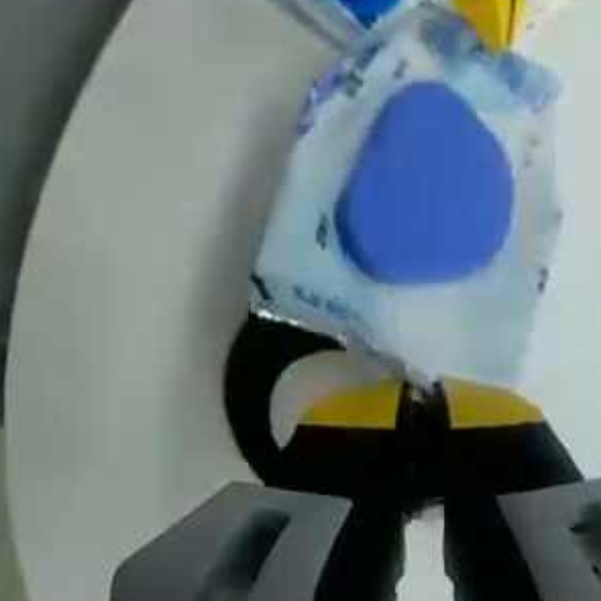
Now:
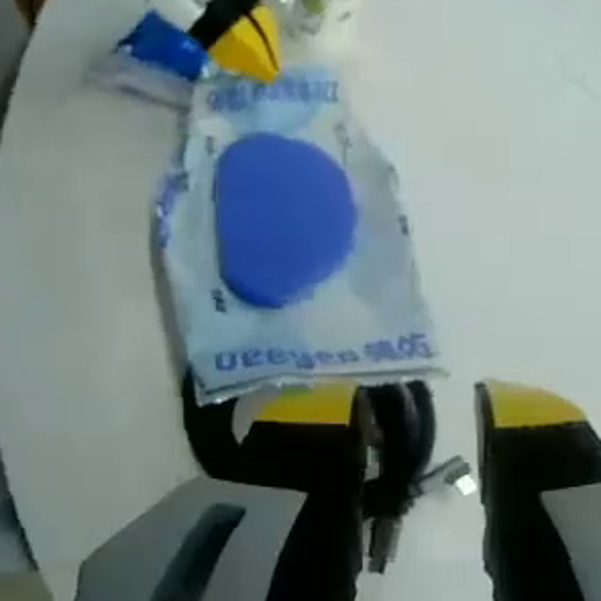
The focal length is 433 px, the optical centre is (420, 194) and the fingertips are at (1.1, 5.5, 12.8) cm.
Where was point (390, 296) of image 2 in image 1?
[495, 337]
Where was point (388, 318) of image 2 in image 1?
[483, 357]
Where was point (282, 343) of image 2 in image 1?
[369, 317]
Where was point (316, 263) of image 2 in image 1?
[439, 264]
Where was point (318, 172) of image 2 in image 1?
[490, 171]
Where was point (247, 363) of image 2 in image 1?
[331, 310]
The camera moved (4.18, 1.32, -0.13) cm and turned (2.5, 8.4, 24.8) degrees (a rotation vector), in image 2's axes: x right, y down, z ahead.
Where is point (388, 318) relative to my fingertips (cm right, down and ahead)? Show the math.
In image 1: (483, 357)
Lens distortion: too large to triangulate
Estimated depth ≈ 18.9 cm
Right of the camera ≈ -1.4 cm
Down from the camera ≈ 5.6 cm
Offset = (right, down, depth) - fingertips = (-1.4, 5.6, 18.9) - (1.1, 5.5, 12.8) = (-2.5, 0.1, 6.1) cm
Would closing now pinch that exact spot? no
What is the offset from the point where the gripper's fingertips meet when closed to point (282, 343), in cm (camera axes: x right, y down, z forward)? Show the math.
In image 1: (369, 317)
Lens distortion: too large to triangulate
Estimated depth ≈ 17.0 cm
Right of the camera ≈ -5.9 cm
Down from the camera ≈ 6.4 cm
Offset = (right, down, depth) - fingertips = (-5.9, 6.4, 17.0) - (1.1, 5.5, 12.8) = (-7.0, 0.9, 4.2) cm
Would closing now pinch that exact spot? no
